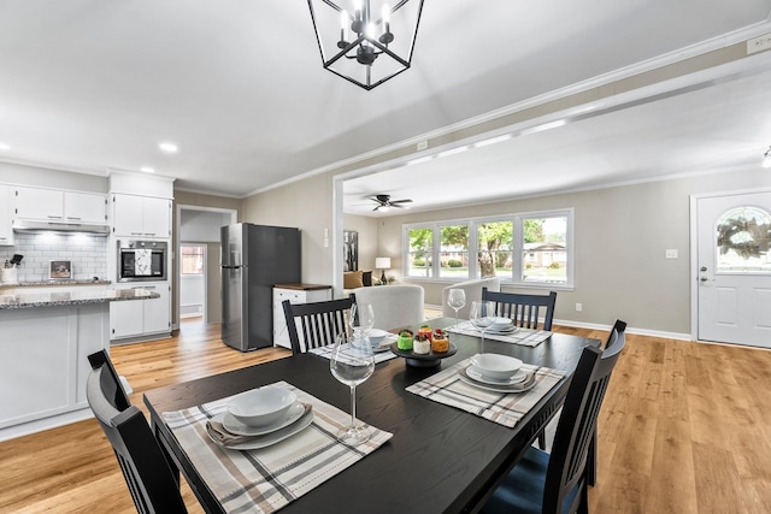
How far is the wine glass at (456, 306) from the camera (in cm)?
184.9
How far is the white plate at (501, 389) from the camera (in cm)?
111.3
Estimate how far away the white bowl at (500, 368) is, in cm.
122.2
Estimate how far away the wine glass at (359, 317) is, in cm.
163.7
